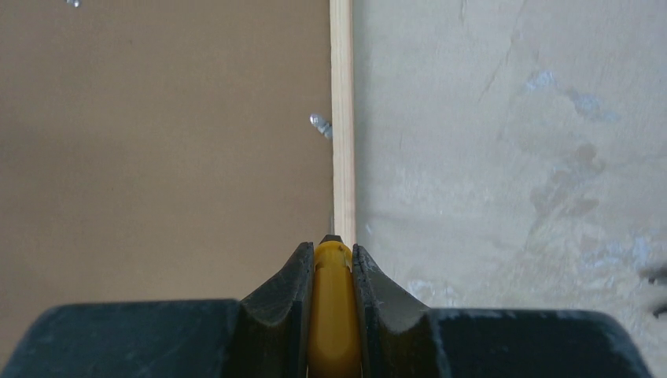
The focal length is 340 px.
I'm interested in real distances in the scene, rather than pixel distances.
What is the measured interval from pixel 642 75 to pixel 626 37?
29 mm

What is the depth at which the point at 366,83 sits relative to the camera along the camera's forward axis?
246 mm

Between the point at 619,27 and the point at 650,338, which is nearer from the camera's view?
the point at 619,27

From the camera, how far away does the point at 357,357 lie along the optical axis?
0.279ft

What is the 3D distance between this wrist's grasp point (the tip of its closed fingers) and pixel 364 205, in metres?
0.109

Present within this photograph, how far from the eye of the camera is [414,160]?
249 millimetres

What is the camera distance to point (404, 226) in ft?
0.834

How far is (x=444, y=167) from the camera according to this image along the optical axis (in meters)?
0.249

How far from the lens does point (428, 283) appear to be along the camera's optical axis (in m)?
0.258

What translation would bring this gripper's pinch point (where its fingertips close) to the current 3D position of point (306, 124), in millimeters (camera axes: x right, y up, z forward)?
(-22, 75, 94)

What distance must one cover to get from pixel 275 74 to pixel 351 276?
0.175 meters

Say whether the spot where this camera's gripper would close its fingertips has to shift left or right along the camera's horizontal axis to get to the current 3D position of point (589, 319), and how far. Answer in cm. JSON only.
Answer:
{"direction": "right", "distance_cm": 2.7}

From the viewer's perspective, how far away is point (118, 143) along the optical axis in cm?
24.9

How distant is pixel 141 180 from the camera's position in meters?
0.250

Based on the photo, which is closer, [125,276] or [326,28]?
[326,28]

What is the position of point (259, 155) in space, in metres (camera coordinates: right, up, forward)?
(-0.058, 0.027, 0.245)

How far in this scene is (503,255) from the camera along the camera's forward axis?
0.253 meters

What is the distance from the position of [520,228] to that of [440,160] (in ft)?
0.255

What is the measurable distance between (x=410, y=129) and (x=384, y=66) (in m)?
0.049

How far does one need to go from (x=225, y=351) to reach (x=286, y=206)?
0.698 ft

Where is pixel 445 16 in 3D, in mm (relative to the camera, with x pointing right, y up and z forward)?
(74, 125, 238)

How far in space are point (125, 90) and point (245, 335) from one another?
0.875 feet

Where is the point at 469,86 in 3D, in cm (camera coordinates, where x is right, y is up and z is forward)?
(9.3, 7.6, 24.2)

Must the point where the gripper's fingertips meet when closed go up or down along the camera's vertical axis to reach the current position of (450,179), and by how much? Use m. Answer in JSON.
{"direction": "up", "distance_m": 0.036}
